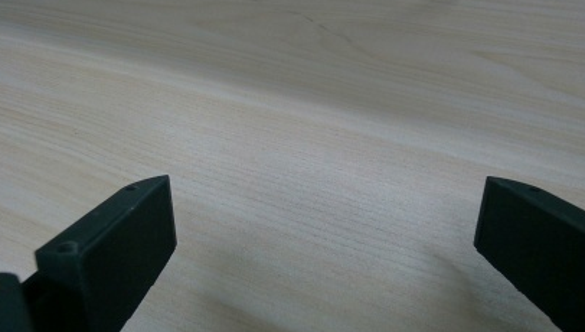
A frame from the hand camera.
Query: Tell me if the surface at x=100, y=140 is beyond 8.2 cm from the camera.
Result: yes
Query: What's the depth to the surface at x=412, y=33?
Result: about 23.2 cm
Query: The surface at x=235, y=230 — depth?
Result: about 15.9 cm
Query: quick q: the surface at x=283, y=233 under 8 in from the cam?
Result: yes
